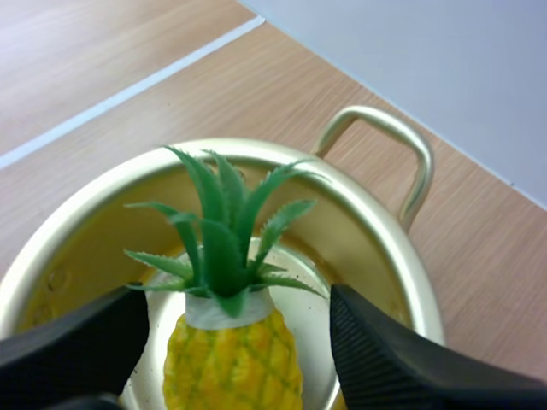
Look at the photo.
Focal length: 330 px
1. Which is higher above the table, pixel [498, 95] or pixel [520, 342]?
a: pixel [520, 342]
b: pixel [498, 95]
b: pixel [498, 95]
